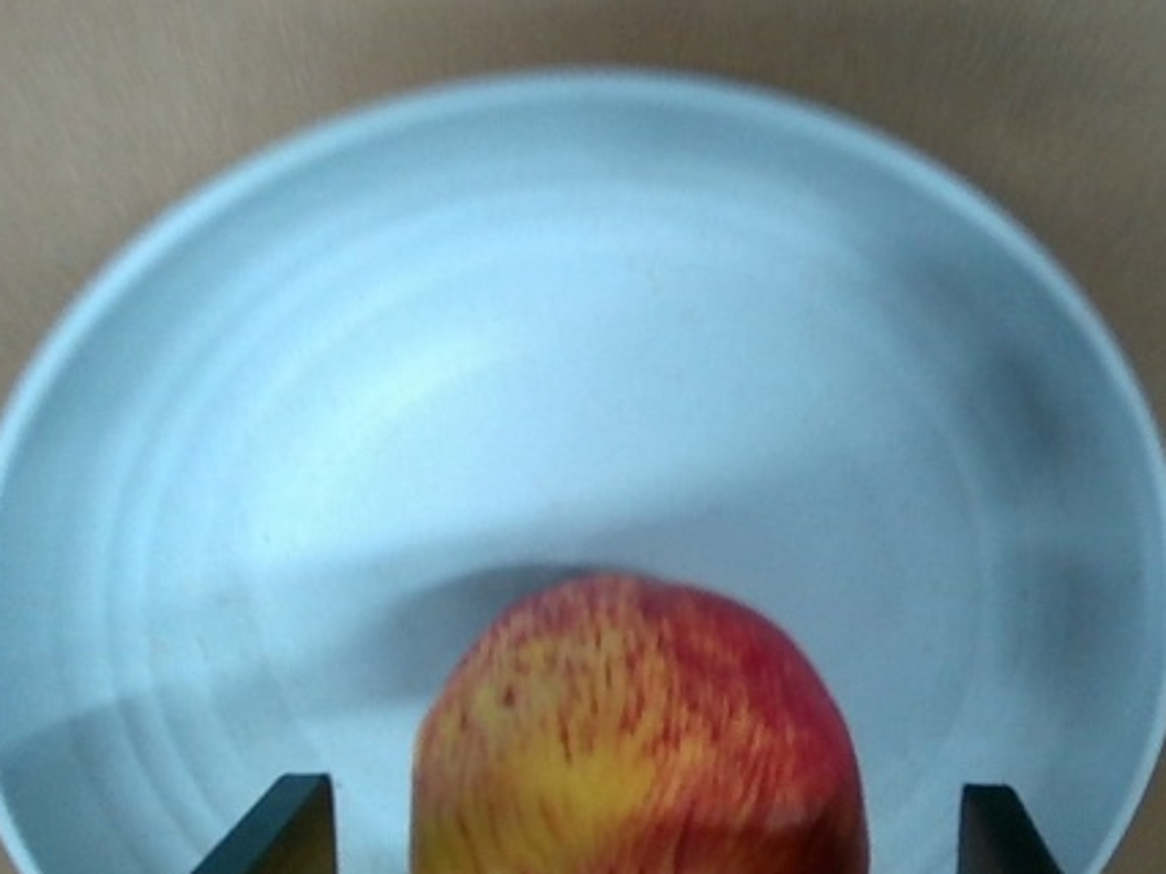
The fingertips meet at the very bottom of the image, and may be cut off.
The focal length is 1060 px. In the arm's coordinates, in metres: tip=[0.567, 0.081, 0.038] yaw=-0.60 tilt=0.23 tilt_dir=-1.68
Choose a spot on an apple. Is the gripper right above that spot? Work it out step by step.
Apple: at (643, 856)
Going straight down, the gripper lands at: (649, 845)
Gap right in the image ≈ -0.002 m
Gap up in the image ≈ 0.017 m
Image right, in the arm's axes = (cos(yaw), sin(yaw)) = (cos(-0.60), sin(-0.60)) = (0.825, -0.565)
Image up, in the arm's axes = (-sin(yaw), cos(yaw)) = (0.565, 0.825)
Move = gap right × image right + gap up × image up = -0.002 × (0.825, -0.565) + 0.017 × (0.565, 0.825) = (0.008, 0.015) m
Goal = tip + move = (0.567, 0.081) + (0.008, 0.015) = (0.575, 0.096) m
Distance to move = √(0.008² + 0.015²) = 0.017 m
Lined up (within 0.02 m)? 0.017 < 0.02, so yes
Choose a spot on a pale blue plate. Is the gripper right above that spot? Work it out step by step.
Pale blue plate: at (498, 337)
Going straight down, the gripper lands at: (649, 845)
Gap right in the image ≈ -0.020 m
Gap up in the image ≈ 0.076 m
Image right, in the arm's axes = (cos(yaw), sin(yaw)) = (cos(-0.60), sin(-0.60)) = (0.825, -0.565)
Image up, in the arm's axes = (-sin(yaw), cos(yaw)) = (0.565, 0.825)
Move = gap right × image right + gap up × image up = -0.020 × (0.825, -0.565) + 0.076 × (0.565, 0.825) = (0.026, 0.074) m
Goal = tip + move = (0.567, 0.081) + (0.026, 0.074) = (0.593, 0.155) m
Distance to move = √(0.026² + 0.074²) = 0.078 m
Lined up (within 0.02 m)? 0.078 ≥ 0.02, so no
